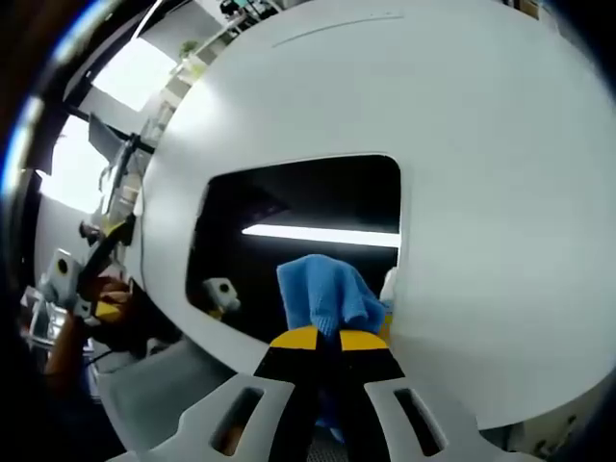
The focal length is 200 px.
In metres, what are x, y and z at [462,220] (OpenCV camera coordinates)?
(0.096, -0.010, 0.112)

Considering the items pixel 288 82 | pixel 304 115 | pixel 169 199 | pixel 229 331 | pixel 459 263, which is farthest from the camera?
pixel 169 199

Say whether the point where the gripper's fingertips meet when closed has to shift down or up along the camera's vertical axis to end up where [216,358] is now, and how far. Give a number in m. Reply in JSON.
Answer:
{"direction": "down", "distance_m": 0.094}

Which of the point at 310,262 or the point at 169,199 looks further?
the point at 169,199

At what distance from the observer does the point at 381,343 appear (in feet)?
0.274

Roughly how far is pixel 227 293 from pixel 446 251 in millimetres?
186

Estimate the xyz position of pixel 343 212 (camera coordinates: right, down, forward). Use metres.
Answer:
(0.017, -0.017, 0.145)

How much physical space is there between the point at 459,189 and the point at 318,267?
0.369 feet

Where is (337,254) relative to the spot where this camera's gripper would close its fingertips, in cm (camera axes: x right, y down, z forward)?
(0.1, -4.2, 1.2)

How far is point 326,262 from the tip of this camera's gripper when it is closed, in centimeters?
4.1

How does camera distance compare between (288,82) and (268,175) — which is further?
(288,82)

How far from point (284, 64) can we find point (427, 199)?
321 millimetres

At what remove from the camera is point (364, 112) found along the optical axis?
0.163m

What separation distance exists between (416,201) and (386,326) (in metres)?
0.087

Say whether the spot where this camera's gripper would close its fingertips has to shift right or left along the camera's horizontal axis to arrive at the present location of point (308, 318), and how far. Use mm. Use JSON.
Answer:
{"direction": "left", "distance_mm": 18}

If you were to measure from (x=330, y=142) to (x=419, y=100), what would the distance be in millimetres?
97

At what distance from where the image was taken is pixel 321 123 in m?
0.179

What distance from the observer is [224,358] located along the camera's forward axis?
0.168 m

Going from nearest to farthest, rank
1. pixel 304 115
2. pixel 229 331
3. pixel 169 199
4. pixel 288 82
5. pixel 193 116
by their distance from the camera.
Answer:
pixel 229 331 → pixel 304 115 → pixel 288 82 → pixel 169 199 → pixel 193 116

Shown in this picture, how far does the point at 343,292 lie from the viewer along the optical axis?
10.9 centimetres

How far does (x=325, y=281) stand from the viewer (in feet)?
0.362

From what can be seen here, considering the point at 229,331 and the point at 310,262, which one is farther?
the point at 229,331

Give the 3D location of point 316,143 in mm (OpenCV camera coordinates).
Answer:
(-3, -85, 175)

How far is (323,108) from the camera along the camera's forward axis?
0.603ft

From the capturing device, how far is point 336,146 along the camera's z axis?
0.542 feet

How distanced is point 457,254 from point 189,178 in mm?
357

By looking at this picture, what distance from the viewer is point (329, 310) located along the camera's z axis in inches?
4.03
